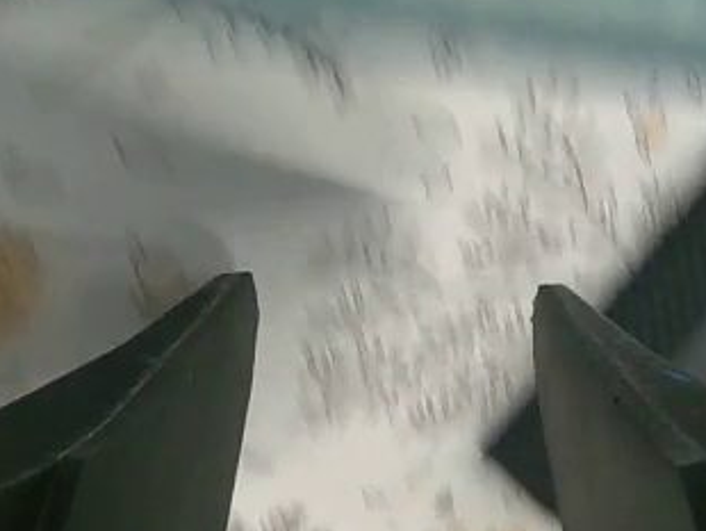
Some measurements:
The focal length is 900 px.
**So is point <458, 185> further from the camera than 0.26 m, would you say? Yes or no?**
no

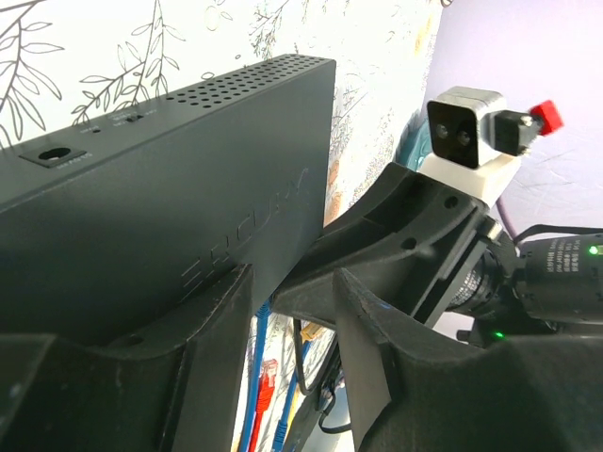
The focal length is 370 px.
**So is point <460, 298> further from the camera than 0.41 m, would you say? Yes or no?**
no

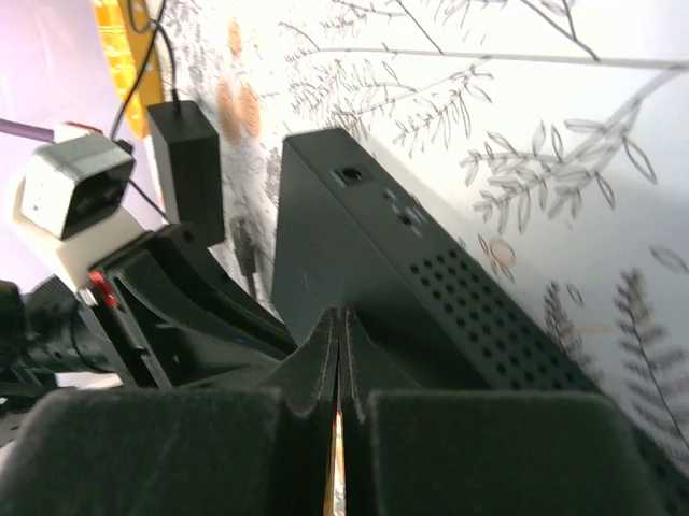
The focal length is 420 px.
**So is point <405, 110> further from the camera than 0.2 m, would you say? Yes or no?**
no

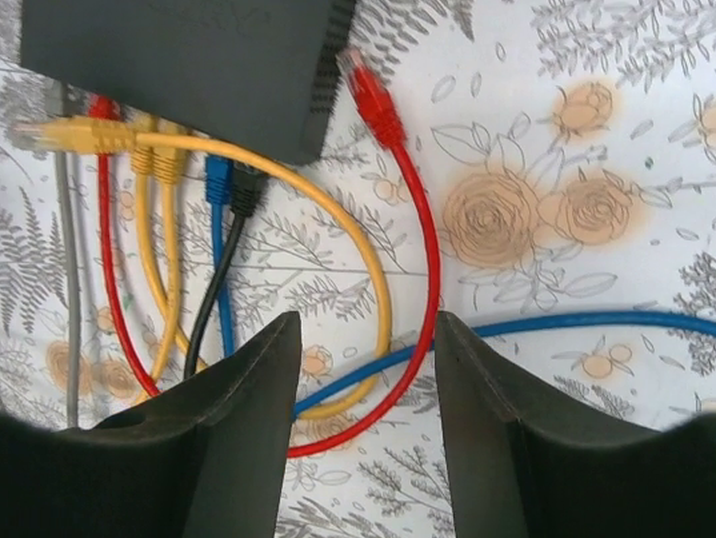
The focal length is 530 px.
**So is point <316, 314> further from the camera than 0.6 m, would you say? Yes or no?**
no

